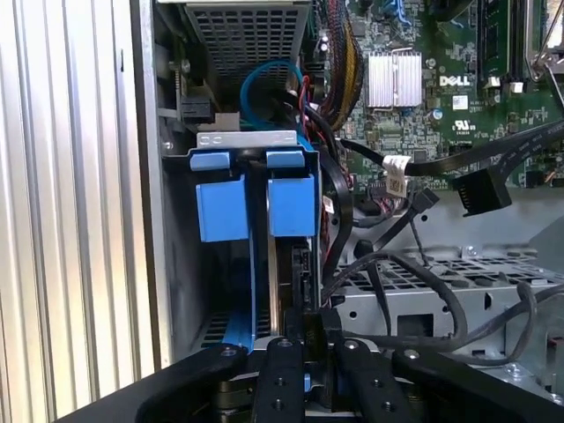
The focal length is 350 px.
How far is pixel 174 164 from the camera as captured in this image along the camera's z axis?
0.155 metres

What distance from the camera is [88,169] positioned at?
0.301 metres

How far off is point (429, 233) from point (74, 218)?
1.034 ft

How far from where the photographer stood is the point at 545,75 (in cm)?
28.8

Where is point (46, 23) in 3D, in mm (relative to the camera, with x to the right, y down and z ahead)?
(-199, -162, 291)

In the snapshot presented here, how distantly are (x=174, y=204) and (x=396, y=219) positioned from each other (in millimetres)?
201

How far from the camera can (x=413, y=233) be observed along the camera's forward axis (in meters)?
0.285

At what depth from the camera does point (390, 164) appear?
182 millimetres

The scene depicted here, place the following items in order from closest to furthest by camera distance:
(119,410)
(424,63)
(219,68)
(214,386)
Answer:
(119,410) < (214,386) < (219,68) < (424,63)

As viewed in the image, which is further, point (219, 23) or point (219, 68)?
point (219, 68)

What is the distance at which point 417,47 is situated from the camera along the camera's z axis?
0.285 m

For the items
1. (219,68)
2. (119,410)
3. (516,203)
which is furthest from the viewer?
(516,203)

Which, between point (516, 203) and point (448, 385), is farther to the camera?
point (516, 203)

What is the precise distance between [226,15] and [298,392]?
5.76 inches

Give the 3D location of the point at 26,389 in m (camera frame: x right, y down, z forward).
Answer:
(-0.230, 0.156, 0.310)

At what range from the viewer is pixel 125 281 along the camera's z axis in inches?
12.16

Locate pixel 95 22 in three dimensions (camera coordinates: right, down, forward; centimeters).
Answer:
(-15.9, -16.4, 29.4)

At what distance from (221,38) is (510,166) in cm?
14.4

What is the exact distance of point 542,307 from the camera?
0.192 metres

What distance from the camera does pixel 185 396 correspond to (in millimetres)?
93

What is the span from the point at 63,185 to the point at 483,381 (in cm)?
32.9

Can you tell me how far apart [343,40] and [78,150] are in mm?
237
